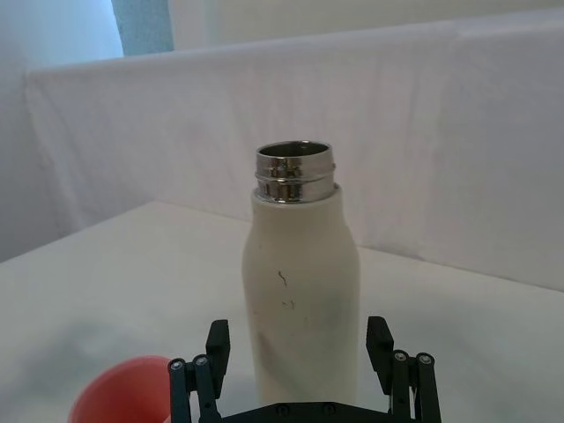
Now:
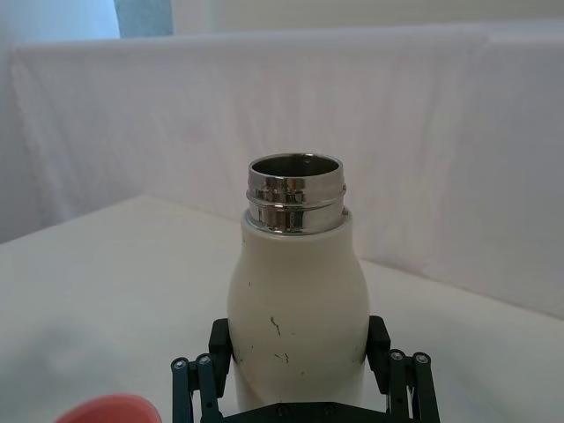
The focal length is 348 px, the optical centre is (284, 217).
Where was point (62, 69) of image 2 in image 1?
[72, 88]
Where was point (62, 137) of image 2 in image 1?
[74, 152]
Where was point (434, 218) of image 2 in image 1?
[425, 203]
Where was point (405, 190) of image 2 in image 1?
[396, 179]
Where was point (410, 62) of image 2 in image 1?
[391, 60]
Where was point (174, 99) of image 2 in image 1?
[178, 109]
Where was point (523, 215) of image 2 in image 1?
[505, 193]
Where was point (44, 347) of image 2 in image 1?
[73, 336]
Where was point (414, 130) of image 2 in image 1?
[400, 122]
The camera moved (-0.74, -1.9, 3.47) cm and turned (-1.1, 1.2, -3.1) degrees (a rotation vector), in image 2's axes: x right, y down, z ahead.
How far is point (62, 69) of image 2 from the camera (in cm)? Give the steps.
In image 1: (72, 88)
Lens distortion: small
With the camera's turn undone = (72, 88) rotated by (1.1, -1.2, 3.1) degrees = (68, 67)
Shift in x = 68 - 62 = 6 px, too small to triangulate
Depth by eye ~ 72.8 cm
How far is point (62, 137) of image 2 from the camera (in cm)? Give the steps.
In image 1: (74, 152)
Lens distortion: small
With the camera's turn undone = (74, 152) rotated by (1.1, -1.2, 3.1) degrees = (67, 132)
Shift in x = 67 - 62 = 5 px, too small to triangulate
Depth by eye ~ 83.3 cm
